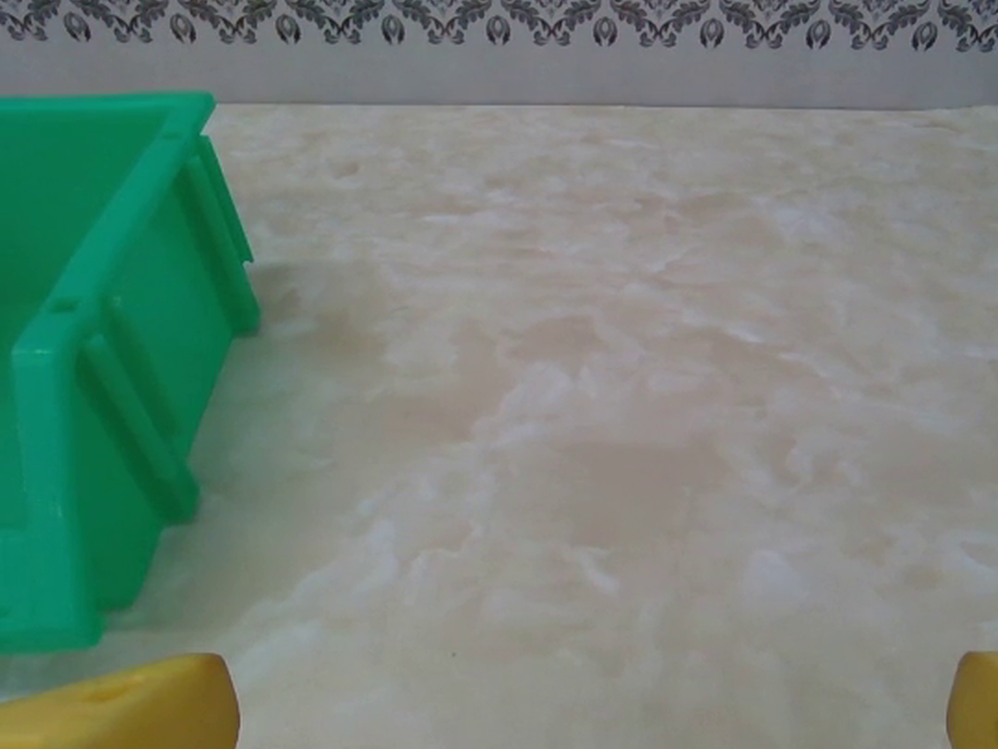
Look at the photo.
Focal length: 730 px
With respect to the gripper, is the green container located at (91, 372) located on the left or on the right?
left

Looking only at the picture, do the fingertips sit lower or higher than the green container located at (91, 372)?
lower

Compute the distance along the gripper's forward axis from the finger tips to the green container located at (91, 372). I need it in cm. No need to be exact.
approximately 8 cm

